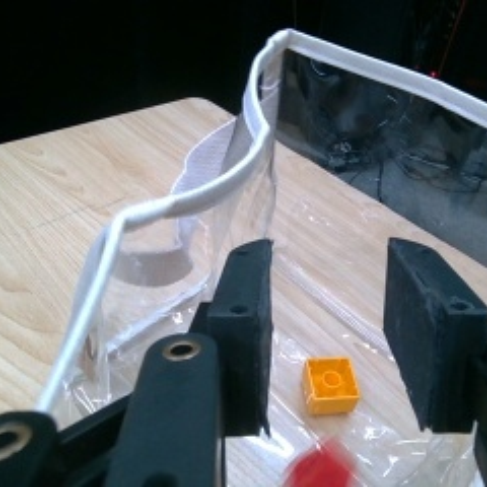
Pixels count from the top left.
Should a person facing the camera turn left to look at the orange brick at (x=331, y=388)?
yes

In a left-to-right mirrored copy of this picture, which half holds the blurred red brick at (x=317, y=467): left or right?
left

